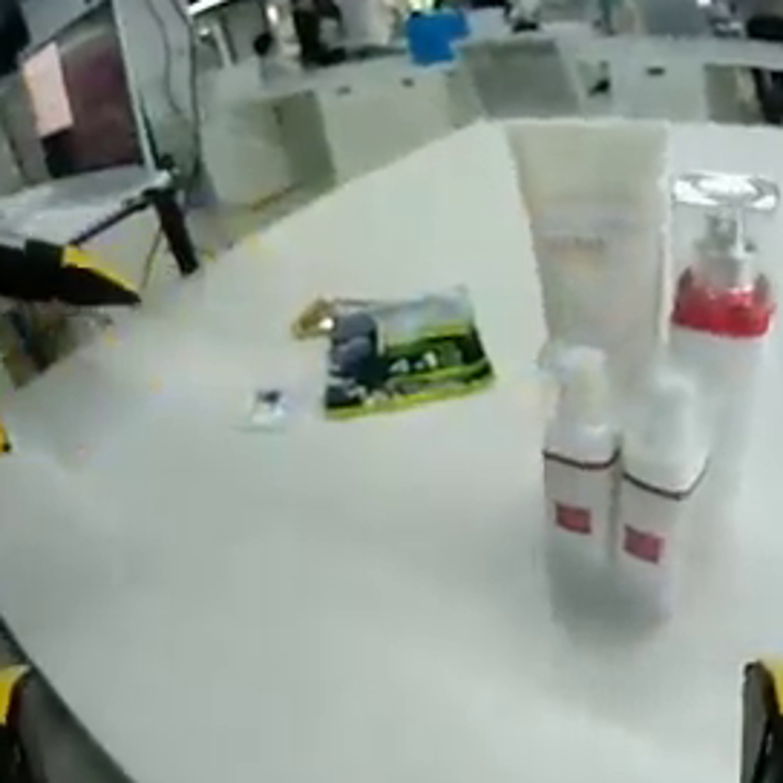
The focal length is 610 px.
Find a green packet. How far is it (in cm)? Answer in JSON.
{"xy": [404, 355], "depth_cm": 45.4}
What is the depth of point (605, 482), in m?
0.209
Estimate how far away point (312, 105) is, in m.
3.178
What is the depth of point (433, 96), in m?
2.416
